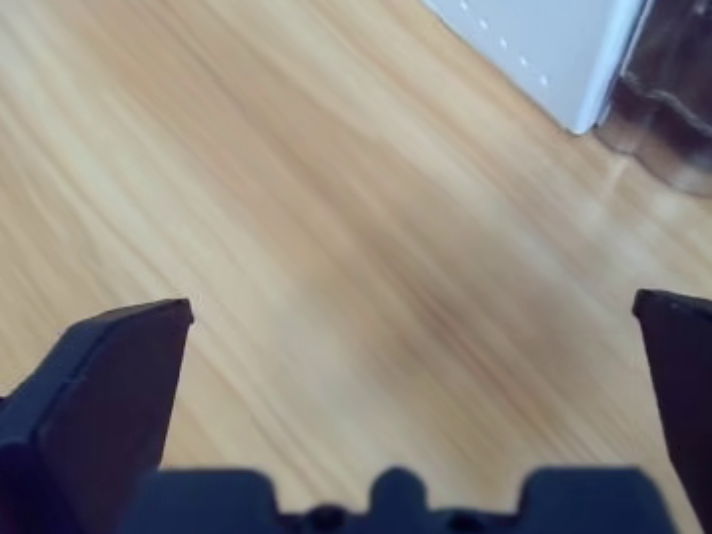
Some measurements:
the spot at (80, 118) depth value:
0.300 m
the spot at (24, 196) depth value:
0.294 m
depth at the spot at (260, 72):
0.288 m
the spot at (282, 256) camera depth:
0.263 m
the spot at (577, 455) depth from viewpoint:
0.218 m
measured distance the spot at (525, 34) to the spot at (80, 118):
0.208 m
